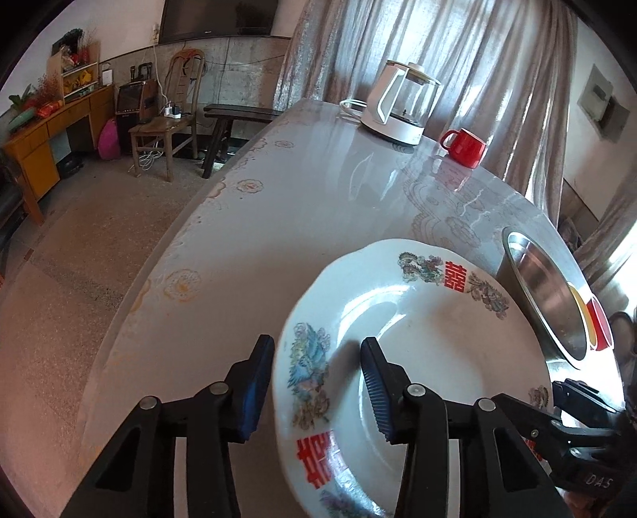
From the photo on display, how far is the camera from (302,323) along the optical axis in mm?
103

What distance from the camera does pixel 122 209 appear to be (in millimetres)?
1174

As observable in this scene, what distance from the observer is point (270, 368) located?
0.318ft

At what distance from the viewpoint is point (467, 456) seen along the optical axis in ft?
0.166

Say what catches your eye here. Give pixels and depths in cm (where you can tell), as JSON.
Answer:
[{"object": "red mug", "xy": [464, 146], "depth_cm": 45.8}, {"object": "white kettle", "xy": [402, 106], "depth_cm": 36.0}, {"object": "red bowl", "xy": [599, 325]}]

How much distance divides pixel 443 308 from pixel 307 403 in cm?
11.7

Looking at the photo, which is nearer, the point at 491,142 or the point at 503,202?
the point at 503,202

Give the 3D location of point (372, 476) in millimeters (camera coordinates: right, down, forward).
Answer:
(28, 98, 89)

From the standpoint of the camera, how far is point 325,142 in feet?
1.072

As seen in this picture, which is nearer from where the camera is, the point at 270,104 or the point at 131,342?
the point at 131,342

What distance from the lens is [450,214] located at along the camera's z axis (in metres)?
0.285

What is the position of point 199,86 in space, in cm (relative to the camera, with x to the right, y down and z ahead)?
(-90.8, -148.3, 129.5)

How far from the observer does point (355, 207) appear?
0.231 meters

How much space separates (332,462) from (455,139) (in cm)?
67.3

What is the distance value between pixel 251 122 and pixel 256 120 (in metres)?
0.256

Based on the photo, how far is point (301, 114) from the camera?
40.7 cm

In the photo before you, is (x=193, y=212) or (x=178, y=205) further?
(x=178, y=205)

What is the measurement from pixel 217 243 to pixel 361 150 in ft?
0.933
